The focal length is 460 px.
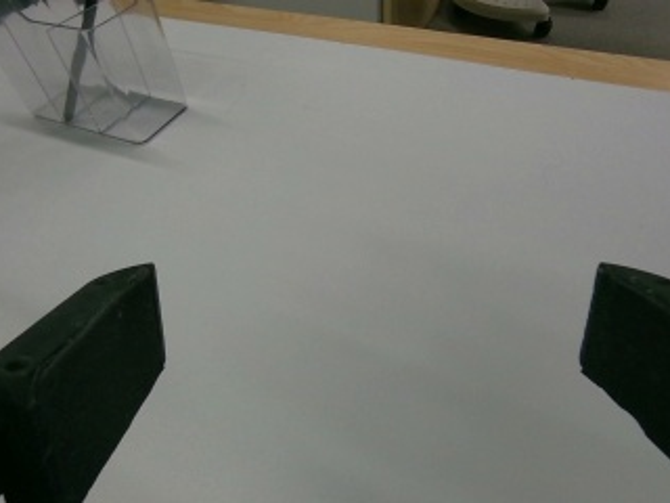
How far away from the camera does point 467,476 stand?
176 mm

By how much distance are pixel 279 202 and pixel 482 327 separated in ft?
0.469

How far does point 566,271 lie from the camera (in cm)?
23.8

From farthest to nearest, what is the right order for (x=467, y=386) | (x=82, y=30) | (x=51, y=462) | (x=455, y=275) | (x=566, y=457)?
(x=82, y=30)
(x=455, y=275)
(x=467, y=386)
(x=566, y=457)
(x=51, y=462)

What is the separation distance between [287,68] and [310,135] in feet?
0.345

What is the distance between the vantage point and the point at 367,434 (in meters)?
0.190

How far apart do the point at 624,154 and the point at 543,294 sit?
13.6cm

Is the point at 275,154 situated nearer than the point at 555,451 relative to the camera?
No

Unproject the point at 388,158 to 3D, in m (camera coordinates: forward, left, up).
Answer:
(0.309, -0.036, 0.063)

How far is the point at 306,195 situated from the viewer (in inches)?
11.37

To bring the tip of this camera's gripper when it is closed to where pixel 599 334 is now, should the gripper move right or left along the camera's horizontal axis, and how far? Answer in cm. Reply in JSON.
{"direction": "right", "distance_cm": 4.3}

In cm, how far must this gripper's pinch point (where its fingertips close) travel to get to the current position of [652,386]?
6.0

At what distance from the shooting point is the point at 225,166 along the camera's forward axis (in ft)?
1.032

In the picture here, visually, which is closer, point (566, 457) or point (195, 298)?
point (566, 457)

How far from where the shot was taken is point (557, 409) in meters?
0.192

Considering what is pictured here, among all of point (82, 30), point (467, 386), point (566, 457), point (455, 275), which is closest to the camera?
point (566, 457)

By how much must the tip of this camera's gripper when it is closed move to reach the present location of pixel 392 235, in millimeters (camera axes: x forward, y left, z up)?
(150, -25, 15)

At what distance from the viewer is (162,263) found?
0.851 ft

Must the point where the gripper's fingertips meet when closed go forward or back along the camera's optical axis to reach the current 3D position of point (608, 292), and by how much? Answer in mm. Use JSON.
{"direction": "back", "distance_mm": 28}

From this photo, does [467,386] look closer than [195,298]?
Yes

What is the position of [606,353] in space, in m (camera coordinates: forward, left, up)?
(0.087, -0.052, -0.019)

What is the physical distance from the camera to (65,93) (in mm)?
329

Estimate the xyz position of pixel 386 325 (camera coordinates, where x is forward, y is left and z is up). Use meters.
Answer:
(0.224, -0.025, -0.036)

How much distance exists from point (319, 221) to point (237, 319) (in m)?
0.079

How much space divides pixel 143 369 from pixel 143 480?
13.1 centimetres

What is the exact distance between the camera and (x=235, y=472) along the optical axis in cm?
18.3

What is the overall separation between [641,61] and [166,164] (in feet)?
1.373
